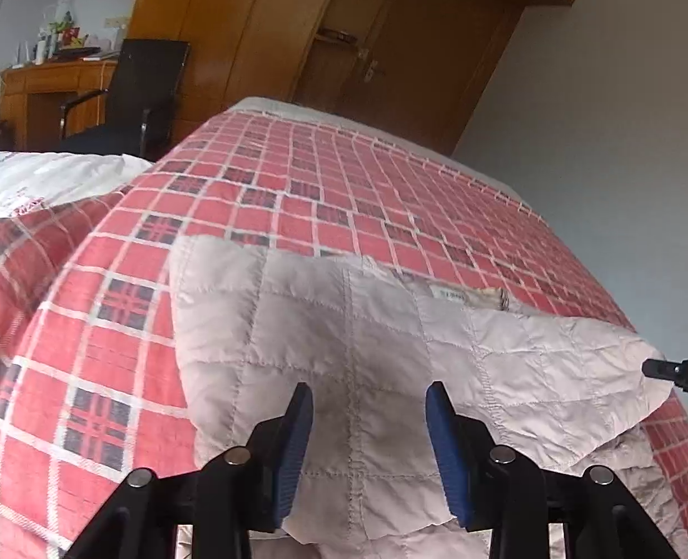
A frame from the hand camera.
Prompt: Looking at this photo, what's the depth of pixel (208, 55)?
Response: 150 cm

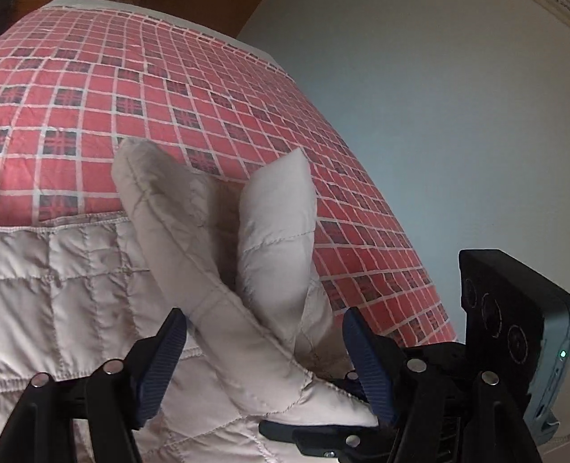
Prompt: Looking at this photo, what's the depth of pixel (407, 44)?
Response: 102 cm

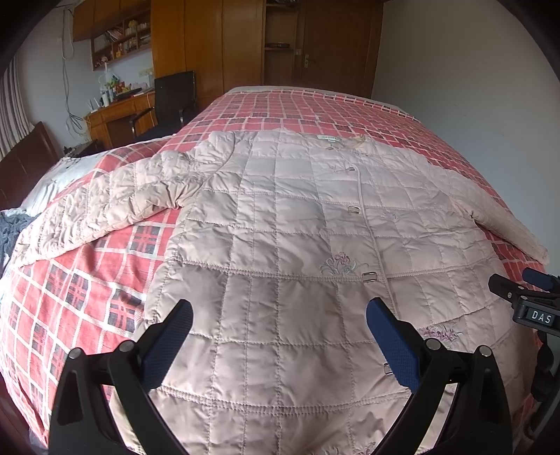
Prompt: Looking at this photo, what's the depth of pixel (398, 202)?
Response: 28 cm

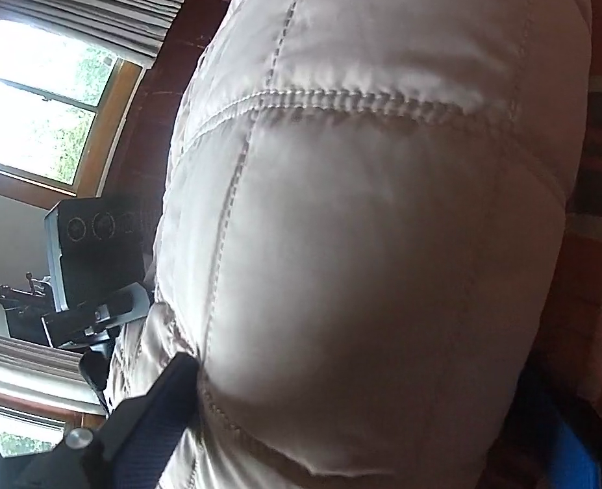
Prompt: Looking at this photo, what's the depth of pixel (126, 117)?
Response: 216 cm

